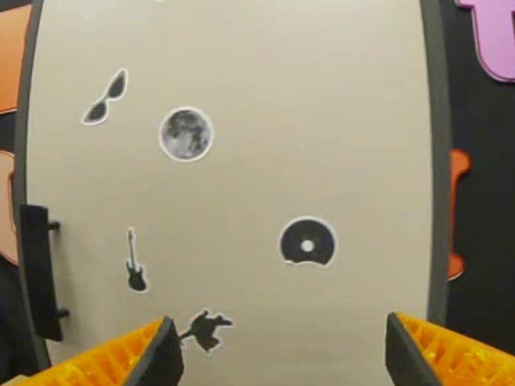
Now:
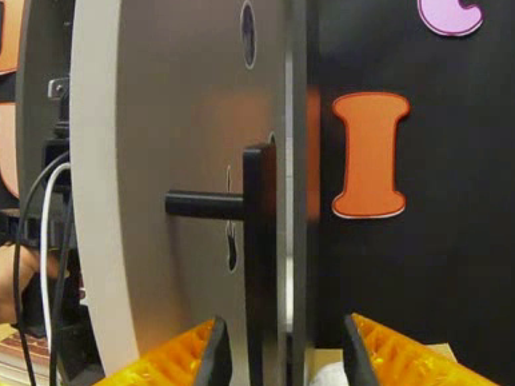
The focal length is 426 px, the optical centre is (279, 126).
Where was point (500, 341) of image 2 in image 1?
out of view
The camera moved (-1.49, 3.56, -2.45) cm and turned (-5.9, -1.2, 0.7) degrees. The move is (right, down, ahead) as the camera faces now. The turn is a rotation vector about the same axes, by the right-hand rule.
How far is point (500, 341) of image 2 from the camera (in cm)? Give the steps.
Same point in image 1: out of view, so can't triangulate
Depth ≈ 76.2 cm
